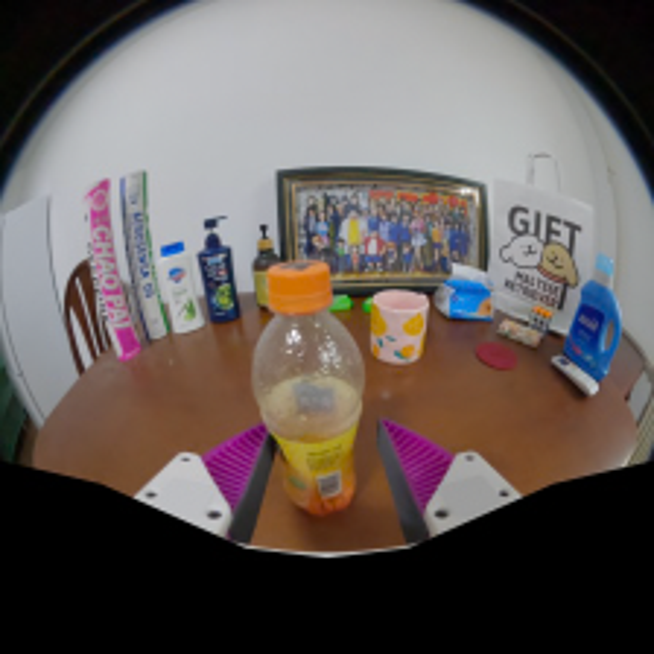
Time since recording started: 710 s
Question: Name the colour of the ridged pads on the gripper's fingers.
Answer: purple

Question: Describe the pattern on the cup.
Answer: orange and yellow fruit with leaves

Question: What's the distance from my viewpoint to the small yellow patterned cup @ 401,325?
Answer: 14.5 inches

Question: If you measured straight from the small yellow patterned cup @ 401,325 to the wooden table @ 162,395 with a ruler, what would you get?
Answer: 15.5 inches

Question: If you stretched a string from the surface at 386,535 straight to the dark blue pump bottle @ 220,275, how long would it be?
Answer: 21.5 inches

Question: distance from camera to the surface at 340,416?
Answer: 4.9 inches

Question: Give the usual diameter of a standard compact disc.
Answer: 12 cm

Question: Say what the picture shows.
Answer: A gripper's jaws sit on either side of an orange-capped plastic bottle on a brown table, with toiletries, a cup, a framed group photo and a gift bag behind it.

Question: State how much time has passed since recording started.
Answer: 710 s

